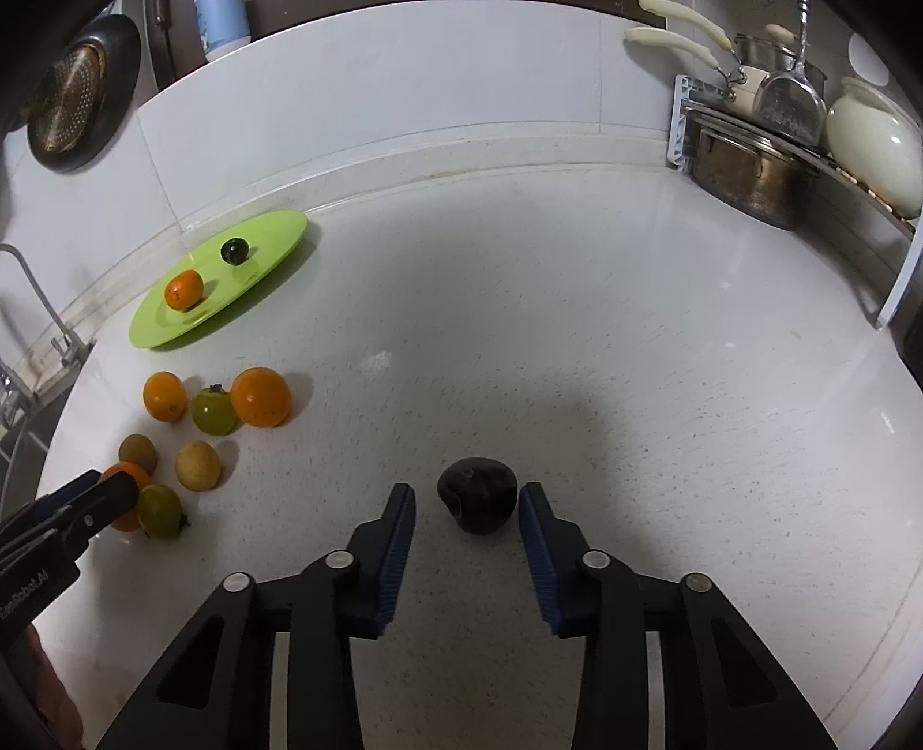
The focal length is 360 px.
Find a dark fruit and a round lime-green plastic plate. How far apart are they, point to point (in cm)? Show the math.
Dark fruit: at (476, 490), depth ≈ 11.4 cm
Round lime-green plastic plate: at (270, 235), depth ≈ 30.4 cm
Gap across the image ≈ 28.8 cm
Depth gap = 30.4 - 11.4 = 19.0 cm
Straight-line distance = √(gap across the image² + depth gap²) = √(28.8² + 19.0²) = 34.5 cm
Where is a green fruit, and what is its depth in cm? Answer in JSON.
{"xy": [213, 412], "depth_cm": 15.0}
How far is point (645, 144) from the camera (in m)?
0.380
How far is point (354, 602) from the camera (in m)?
0.066
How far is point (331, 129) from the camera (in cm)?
30.1
